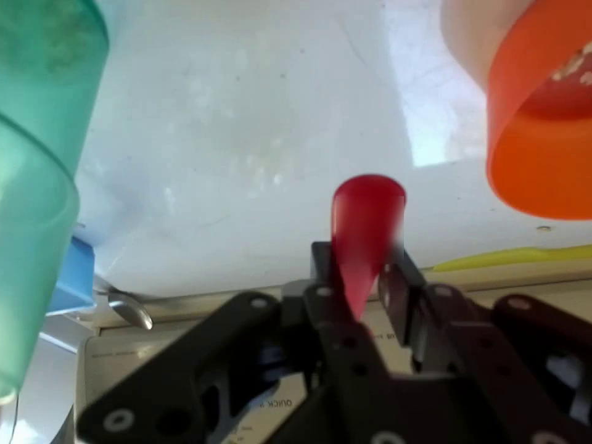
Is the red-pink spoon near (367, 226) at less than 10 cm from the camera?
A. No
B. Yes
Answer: A. No
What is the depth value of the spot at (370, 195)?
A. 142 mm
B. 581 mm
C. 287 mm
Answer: A. 142 mm
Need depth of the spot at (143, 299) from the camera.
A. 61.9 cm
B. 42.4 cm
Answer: B. 42.4 cm
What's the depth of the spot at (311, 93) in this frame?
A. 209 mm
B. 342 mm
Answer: A. 209 mm
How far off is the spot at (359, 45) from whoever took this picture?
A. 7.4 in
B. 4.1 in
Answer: A. 7.4 in
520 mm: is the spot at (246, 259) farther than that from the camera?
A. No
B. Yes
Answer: A. No
